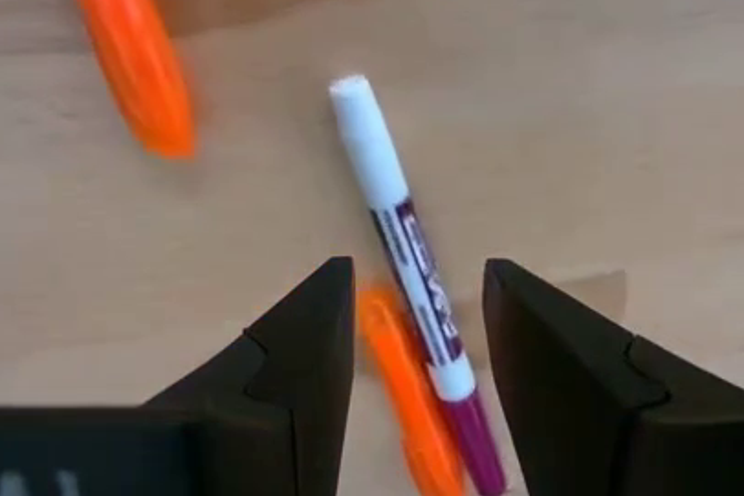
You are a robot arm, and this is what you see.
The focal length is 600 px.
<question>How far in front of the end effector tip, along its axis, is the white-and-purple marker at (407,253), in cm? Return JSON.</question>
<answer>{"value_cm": 3.1}</answer>
